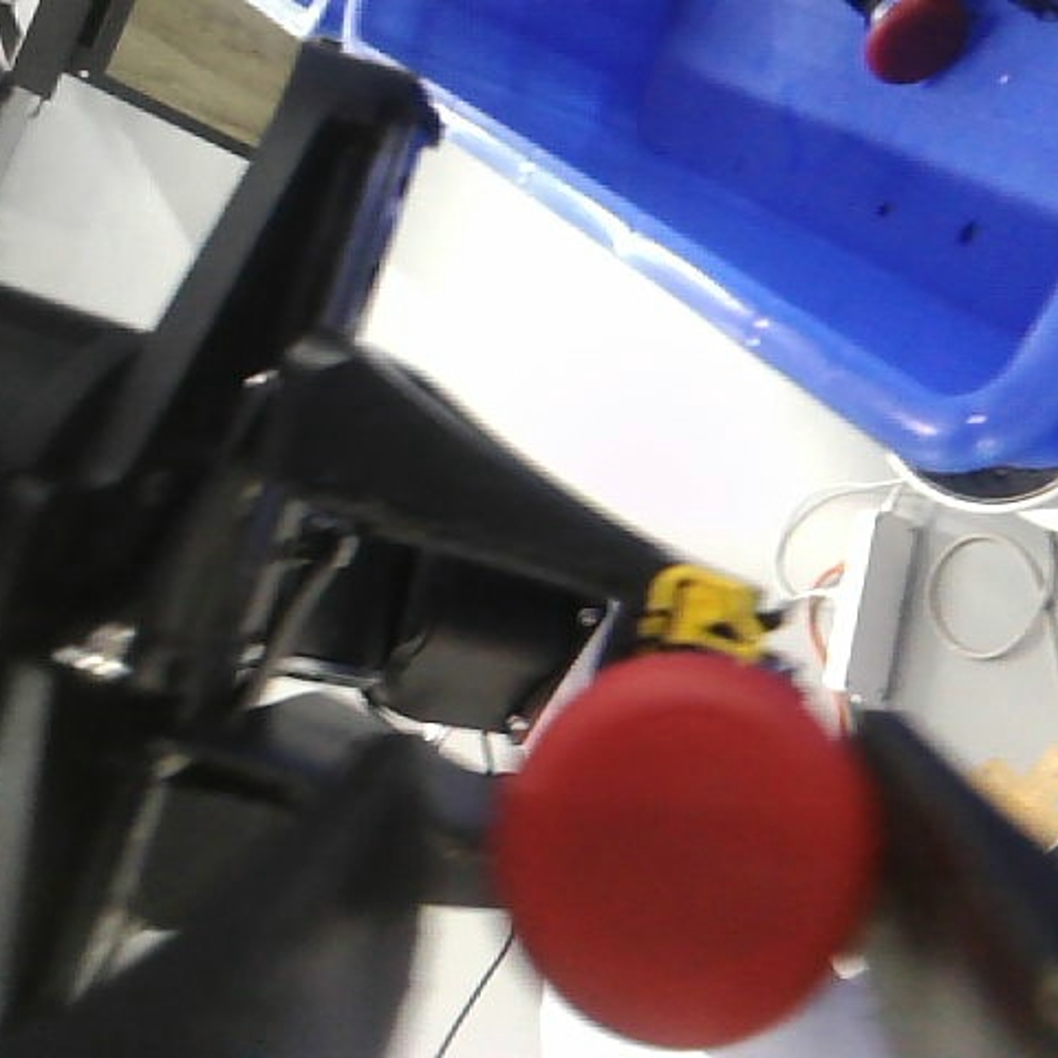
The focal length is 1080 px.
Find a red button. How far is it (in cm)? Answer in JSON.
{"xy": [691, 832], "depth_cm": 10.1}
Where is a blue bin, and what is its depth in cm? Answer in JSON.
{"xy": [1043, 254], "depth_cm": 38.4}
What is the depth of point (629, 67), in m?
0.573
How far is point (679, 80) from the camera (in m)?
0.558
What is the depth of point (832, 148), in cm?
47.0
